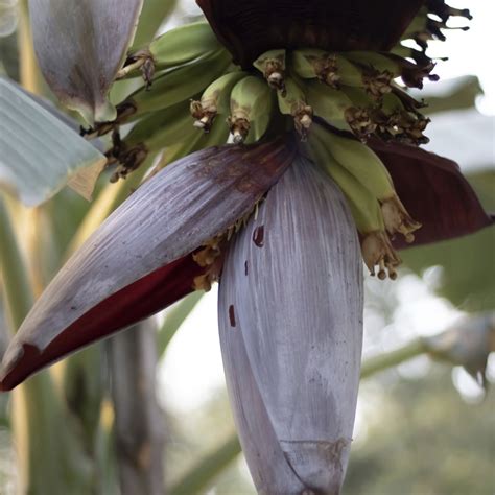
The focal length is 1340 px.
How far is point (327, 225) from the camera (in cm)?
74.0
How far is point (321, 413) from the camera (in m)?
0.689
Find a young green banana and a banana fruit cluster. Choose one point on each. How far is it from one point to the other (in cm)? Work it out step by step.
Young green banana: pixel (359, 211), depth ≈ 80.6 cm
Banana fruit cluster: pixel (285, 107), depth ≈ 79.3 cm
Offset across the image ≈ 7.6 cm
Depth offset = 80.6 - 79.3 = 1.3 cm
Straight-line distance = √(offset across the image² + depth offset²) = √(7.6² + 1.3²) = 7.7 cm
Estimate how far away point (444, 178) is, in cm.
84.3
